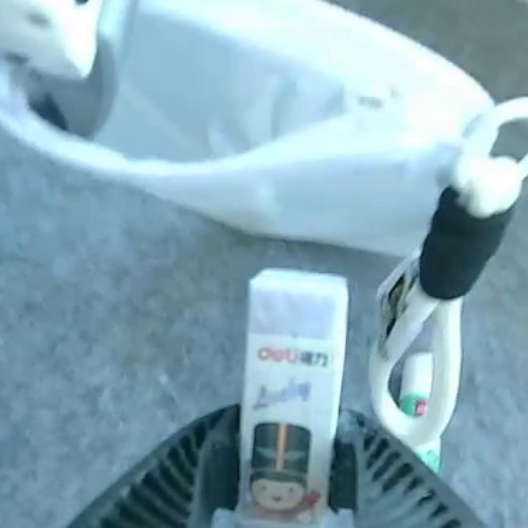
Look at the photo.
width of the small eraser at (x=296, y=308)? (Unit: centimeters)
1.8 centimeters or so.
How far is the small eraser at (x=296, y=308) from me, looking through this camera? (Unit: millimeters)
Looks like 114 millimeters.
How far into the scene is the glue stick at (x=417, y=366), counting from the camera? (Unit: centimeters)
The depth is 29.5 centimeters.
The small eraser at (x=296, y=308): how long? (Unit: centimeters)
Best guess, 4.8 centimeters.
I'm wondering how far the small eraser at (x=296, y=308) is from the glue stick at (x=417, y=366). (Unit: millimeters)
About 189 millimeters apart.
